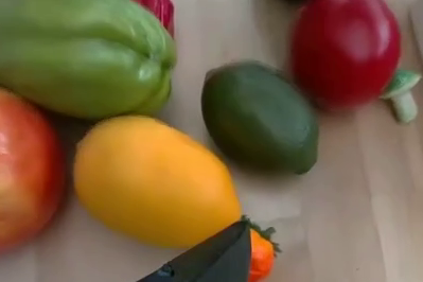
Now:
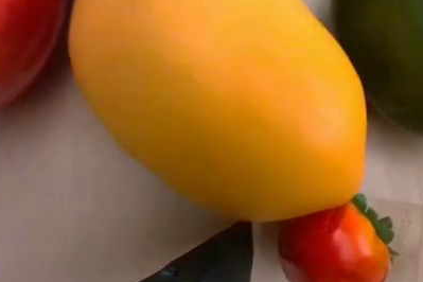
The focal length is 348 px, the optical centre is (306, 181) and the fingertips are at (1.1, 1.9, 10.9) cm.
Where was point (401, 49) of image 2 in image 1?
[238, 138]
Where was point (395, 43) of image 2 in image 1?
[235, 136]
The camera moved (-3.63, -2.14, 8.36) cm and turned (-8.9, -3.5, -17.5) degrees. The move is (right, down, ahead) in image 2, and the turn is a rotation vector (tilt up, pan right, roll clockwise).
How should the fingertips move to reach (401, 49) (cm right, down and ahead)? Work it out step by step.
Same point in image 1: (238, 138)
Lens distortion: small
Without the rotation = (238, 138) rotated by (8.9, 3.5, 17.5) degrees = (282, 67)
Parallax in x = 282 - 401 = -119 px
Pixels from centre = 282 - 306 = -24 px
Depth = (focal length * move right - pixels from centre * move ahead) / parallax = (348 * (-3.63) - (-24) * 8.36) / (-119) = (-1263.24 - (-200.64)) / (-119) = -1062.6 / (-119) = 8.9 cm
Right of the camera = (x - centre x) * depth / focal length = (401 - 306) * 8.9 / 348 = 2.4 cm
Down from the camera = (y - centre y) * depth / focal length = (49 - 181) * 8.9 / 348 = -3.4 cm
Offset = (right, down, depth) - fingertips = (2.4, -3.4, 8.9) - (1.1, 1.9, 10.9) = (1.3, -5.3, -2.0) cm
Between the fingers? no
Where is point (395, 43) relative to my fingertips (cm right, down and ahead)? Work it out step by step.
Same point in image 1: (235, 136)
Lens distortion: small
Without the rotation = (235, 136) rotated by (8.9, 3.5, 17.5) degrees = (280, 64)
Parallax in x = 280 - 395 = -115 px
Pixels from centre = 280 - 306 = -26 px
Depth = (focal length * move right - pixels from centre * move ahead) / parallax = (348 * (-3.63) - (-26) * 8.36) / (-115) = (-1263.24 - (-217.36)) / (-115) = -1045.88 / (-115) = 9.1 cm
Right of the camera = (x - centre x) * depth / focal length = (395 - 306) * 9.1 / 348 = 2.3 cm
Down from the camera = (y - centre y) * depth / focal length = (43 - 181) * 9.1 / 348 = -3.6 cm
Offset = (right, down, depth) - fingertips = (2.3, -3.6, 9.1) - (1.1, 1.9, 10.9) = (1.2, -5.5, -1.8) cm
Between the fingers? no
